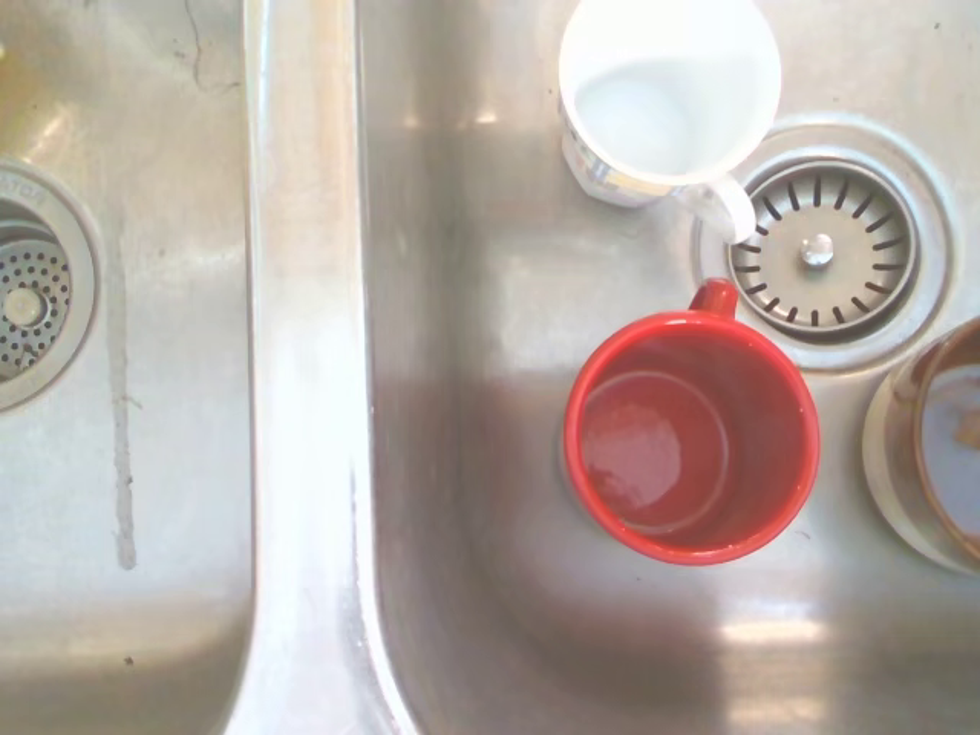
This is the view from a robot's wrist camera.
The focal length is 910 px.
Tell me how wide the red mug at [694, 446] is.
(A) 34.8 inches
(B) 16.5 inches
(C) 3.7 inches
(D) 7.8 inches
(C) 3.7 inches
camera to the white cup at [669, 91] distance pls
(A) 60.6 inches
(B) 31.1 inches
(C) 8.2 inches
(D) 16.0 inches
(D) 16.0 inches
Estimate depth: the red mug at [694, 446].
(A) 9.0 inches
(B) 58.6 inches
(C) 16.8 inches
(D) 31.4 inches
(C) 16.8 inches
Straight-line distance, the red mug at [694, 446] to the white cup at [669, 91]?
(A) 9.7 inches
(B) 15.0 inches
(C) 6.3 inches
(C) 6.3 inches
